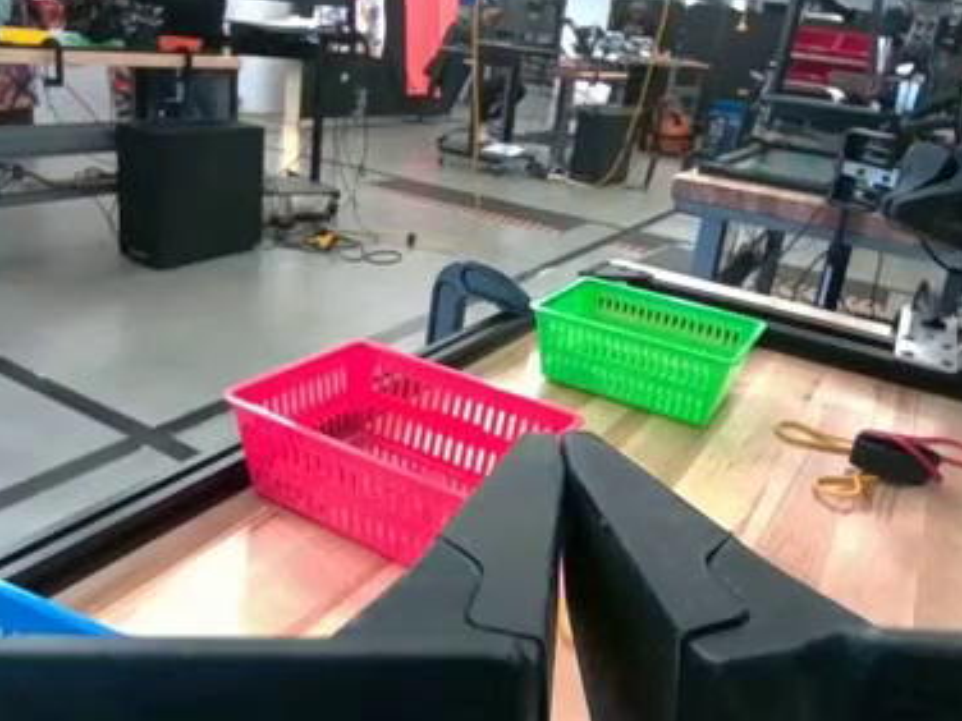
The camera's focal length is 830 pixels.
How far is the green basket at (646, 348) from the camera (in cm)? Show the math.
True size ≈ 14.0 cm
Edge pixels: (539, 322), (734, 374)
Size in the image = √((734 - 539)² + (374 - 322)²) = 202 px
Depth = focal length · true size / size in the image = 830 · 14.0 / 202 = 57.5 cm
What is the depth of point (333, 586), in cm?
36.9
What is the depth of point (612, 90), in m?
5.24
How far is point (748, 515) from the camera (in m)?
0.47
